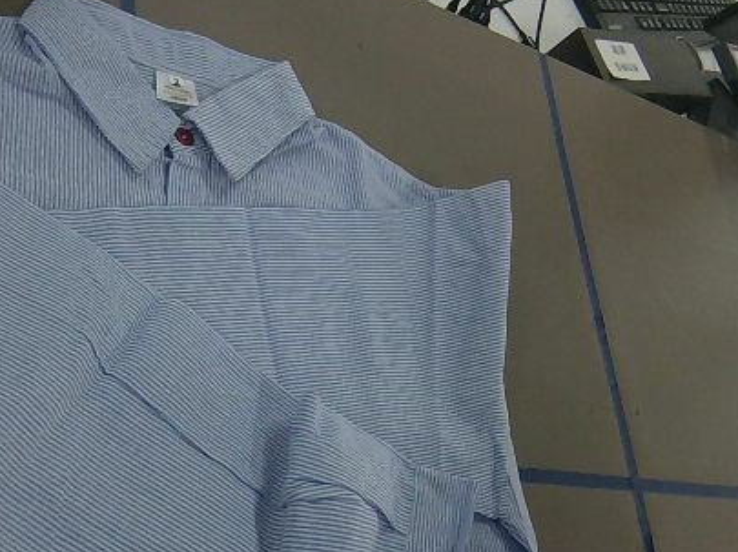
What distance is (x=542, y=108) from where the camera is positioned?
0.776 metres

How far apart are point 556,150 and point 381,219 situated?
247 millimetres

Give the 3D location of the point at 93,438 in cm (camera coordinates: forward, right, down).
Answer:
(39.3, -13.2, 7.8)

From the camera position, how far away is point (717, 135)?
0.973 metres

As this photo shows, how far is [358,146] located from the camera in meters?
0.600

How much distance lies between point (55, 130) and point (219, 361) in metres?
0.156

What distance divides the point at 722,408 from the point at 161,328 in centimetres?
52.5

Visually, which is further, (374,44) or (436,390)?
(374,44)

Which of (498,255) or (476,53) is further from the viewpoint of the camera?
(476,53)

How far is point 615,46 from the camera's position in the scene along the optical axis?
99.8 centimetres

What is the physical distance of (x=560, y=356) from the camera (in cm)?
64.7

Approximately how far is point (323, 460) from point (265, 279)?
11.9 cm

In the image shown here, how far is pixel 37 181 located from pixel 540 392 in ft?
1.217

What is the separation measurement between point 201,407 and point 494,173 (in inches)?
13.81

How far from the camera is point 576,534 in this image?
57.7 centimetres

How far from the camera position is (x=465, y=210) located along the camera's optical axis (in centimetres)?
59.1

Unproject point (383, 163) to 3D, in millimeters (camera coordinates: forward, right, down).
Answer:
(614, 10, -80)

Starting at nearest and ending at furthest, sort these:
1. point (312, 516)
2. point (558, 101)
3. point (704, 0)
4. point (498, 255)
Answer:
1. point (312, 516)
2. point (498, 255)
3. point (558, 101)
4. point (704, 0)

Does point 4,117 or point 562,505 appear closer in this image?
point 4,117

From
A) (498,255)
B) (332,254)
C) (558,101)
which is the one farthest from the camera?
(558,101)

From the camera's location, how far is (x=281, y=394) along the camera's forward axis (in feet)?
1.555

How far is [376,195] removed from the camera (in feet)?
1.945

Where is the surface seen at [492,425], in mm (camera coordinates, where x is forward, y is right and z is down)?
(552, 80, 97)
